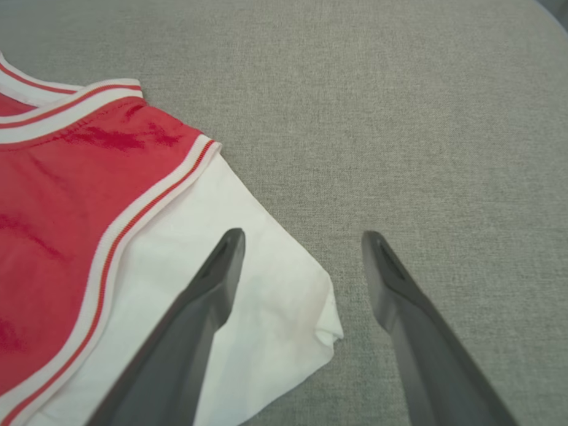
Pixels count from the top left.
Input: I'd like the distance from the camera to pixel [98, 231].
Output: 161 millimetres
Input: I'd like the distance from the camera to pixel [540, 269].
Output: 152 millimetres
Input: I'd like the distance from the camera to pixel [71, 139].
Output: 188 millimetres
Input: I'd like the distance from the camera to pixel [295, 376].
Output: 135 millimetres
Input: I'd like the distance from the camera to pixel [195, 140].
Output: 182 millimetres
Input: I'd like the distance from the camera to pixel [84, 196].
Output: 169 millimetres
